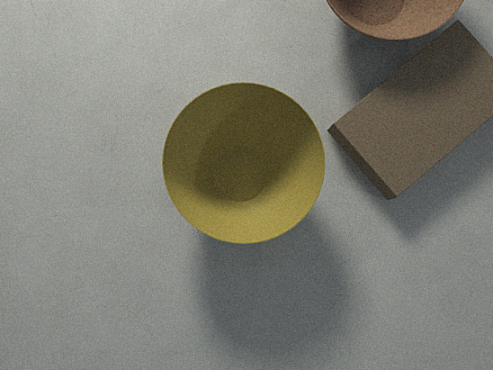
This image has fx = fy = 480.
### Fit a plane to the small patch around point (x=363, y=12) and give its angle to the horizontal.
~0 deg

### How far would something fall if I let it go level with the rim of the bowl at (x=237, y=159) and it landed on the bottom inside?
~0.08 meters

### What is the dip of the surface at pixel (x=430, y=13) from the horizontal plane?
~54 deg

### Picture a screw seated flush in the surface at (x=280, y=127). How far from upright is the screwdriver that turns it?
~56 deg

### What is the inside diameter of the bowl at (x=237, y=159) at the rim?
~0.17 meters

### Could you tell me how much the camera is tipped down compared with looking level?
~82 deg

